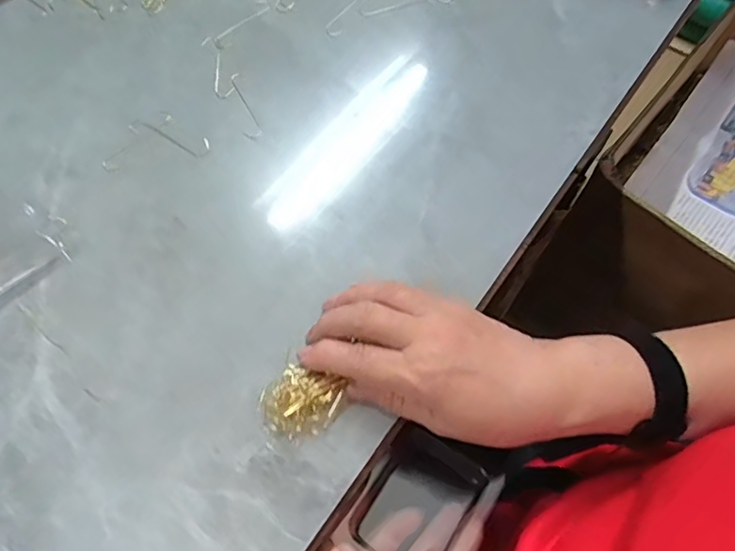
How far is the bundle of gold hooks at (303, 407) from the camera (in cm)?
30.9
